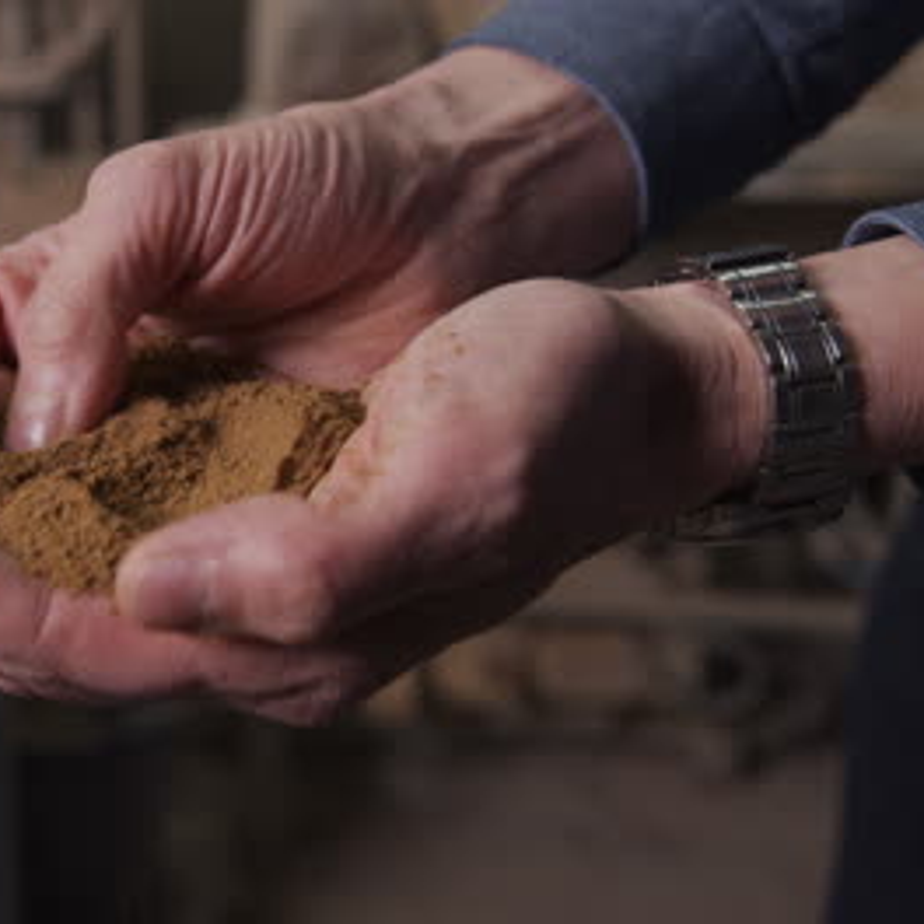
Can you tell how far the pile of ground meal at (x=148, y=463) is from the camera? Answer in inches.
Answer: 18 inches
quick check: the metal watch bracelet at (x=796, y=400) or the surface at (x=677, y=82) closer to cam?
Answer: the metal watch bracelet at (x=796, y=400)
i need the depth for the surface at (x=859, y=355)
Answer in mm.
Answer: 422 millimetres
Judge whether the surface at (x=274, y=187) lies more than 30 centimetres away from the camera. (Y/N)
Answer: Y
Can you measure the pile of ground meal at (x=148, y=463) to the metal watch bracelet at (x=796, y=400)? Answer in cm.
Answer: 13 centimetres
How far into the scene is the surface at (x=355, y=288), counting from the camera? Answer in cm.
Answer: 52 centimetres
